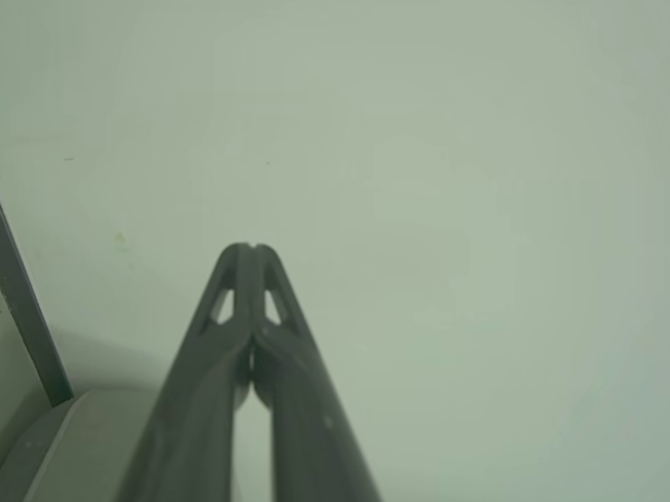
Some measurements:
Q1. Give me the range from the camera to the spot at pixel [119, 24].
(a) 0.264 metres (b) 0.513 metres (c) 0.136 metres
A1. (b) 0.513 metres

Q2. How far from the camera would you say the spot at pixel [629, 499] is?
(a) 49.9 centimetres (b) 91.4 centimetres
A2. (b) 91.4 centimetres

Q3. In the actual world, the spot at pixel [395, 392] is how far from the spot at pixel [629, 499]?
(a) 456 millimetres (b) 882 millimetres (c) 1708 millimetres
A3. (a) 456 millimetres

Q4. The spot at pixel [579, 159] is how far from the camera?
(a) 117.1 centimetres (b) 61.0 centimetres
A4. (b) 61.0 centimetres

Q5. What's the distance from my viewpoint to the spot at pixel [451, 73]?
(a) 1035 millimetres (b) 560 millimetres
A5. (b) 560 millimetres

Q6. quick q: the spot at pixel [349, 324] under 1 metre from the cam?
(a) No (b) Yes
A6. (b) Yes

